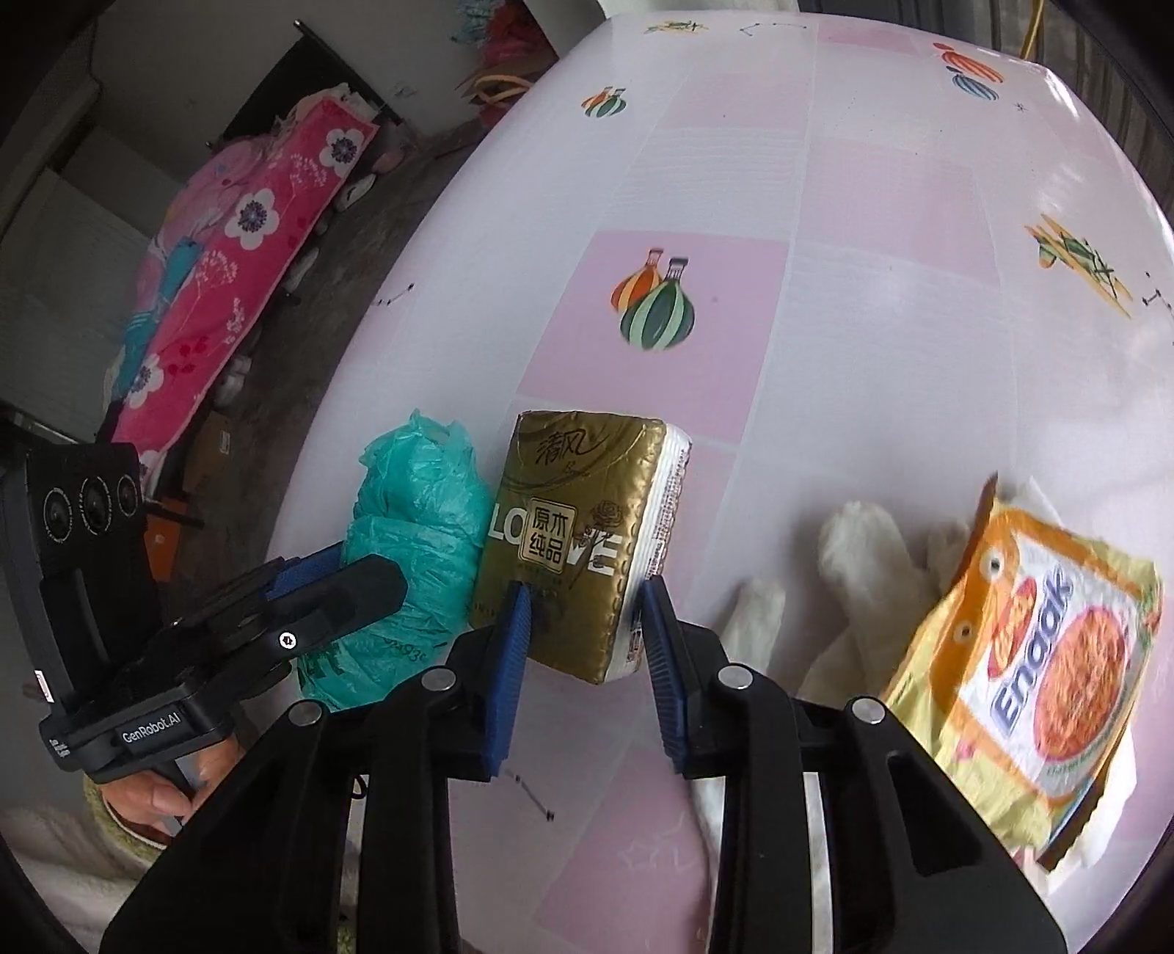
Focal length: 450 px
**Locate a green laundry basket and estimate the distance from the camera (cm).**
No green laundry basket in this image.

**Can you see a gold tissue pack? Yes or no?**
Yes.

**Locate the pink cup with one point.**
Not in the image.

